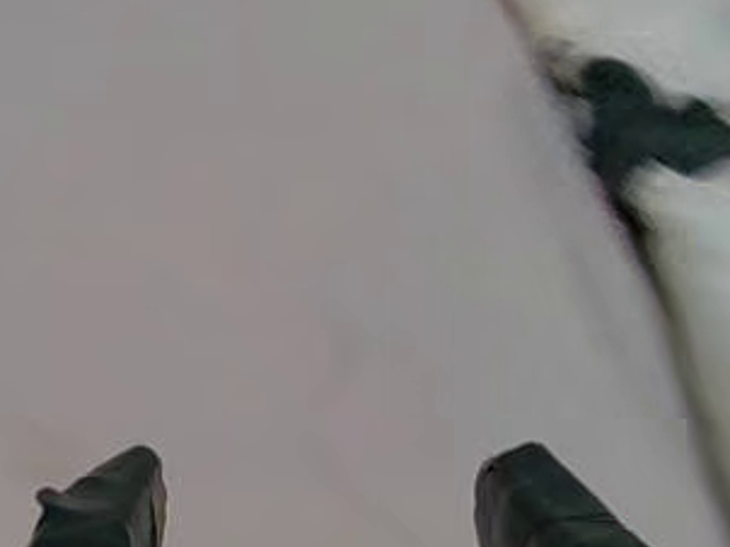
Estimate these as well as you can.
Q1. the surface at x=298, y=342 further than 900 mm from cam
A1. Nope.

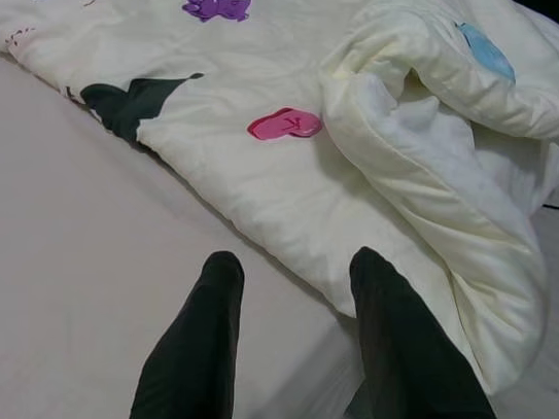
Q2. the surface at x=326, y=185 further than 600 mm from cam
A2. Nope.

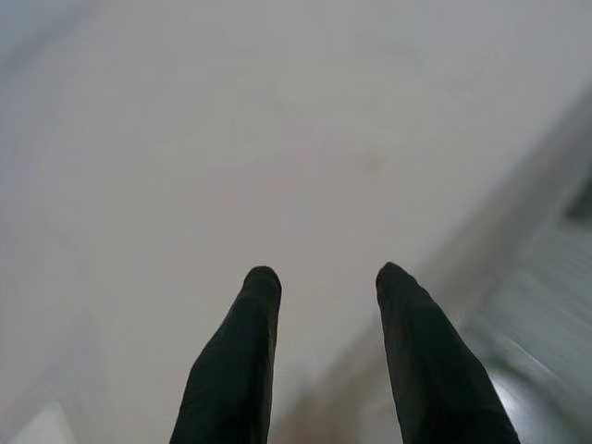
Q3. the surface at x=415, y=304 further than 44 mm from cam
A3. Yep.

